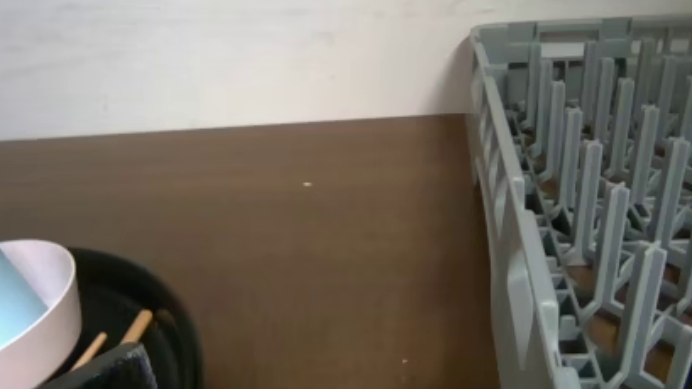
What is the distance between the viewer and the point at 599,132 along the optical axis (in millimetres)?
532

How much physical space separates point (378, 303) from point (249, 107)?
0.356 metres

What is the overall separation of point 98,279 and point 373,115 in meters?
0.353

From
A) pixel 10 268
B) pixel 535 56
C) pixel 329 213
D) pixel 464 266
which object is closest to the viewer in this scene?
pixel 10 268

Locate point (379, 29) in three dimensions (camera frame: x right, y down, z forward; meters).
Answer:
(0.038, -0.180, 0.593)

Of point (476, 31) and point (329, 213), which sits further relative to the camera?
point (476, 31)

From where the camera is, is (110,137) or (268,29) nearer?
(268,29)

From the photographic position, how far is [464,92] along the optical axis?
2.037 feet

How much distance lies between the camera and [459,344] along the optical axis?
33.0cm

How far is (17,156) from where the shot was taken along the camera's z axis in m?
0.660

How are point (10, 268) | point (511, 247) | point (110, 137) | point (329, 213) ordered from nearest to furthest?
1. point (511, 247)
2. point (10, 268)
3. point (329, 213)
4. point (110, 137)

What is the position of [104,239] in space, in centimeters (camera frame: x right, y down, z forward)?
(-19.9, 3.7, 48.4)

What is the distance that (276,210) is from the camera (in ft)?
1.612

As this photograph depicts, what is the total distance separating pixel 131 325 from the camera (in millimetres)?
371

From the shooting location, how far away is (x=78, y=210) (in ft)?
1.754

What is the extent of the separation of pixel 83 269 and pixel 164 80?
310 mm

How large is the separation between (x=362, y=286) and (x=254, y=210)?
15.0 cm

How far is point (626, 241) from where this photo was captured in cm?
36.0

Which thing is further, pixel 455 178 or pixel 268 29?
pixel 268 29

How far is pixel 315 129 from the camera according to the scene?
24.88 inches

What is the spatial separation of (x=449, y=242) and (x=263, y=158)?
0.804ft

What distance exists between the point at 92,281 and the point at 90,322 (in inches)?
1.15

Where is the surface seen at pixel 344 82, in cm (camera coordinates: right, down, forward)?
(0.0, -12.9, 62.6)
